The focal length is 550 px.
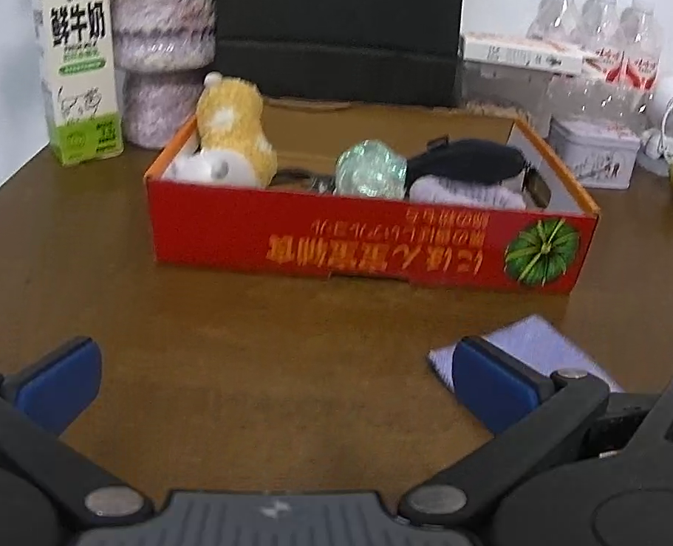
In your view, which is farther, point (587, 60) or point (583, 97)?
point (583, 97)

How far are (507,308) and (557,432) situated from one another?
12.66 inches

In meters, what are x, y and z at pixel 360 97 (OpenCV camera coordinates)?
(0.028, -0.183, 0.560)

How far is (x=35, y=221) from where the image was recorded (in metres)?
0.43

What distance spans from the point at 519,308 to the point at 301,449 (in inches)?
7.90

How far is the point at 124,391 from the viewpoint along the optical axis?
0.963 feet

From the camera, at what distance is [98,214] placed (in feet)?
1.50

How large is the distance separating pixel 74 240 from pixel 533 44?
49.6 cm

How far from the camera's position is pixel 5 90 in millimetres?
647

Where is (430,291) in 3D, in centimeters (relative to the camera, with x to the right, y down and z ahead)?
(6.8, 1.4, 39.9)

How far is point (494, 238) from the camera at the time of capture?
37.9 centimetres

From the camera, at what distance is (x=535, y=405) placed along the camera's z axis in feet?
0.34

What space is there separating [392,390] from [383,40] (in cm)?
37.1

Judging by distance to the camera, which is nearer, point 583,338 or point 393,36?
point 583,338

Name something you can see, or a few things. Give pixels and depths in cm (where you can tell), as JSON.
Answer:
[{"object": "milk carton", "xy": [77, 61], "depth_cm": 48.7}, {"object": "purple knitted pouch", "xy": [538, 348], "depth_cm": 34.3}, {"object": "lilac cloth", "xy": [465, 193]}, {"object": "red cardboard box", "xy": [368, 234], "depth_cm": 37.8}, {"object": "shiny green ball", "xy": [371, 170], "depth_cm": 42.6}, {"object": "yellow plush toy", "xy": [236, 125], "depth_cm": 43.5}]

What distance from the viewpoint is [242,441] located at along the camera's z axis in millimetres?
275

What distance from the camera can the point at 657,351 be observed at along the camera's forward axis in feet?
1.16

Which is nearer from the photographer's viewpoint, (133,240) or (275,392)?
(275,392)
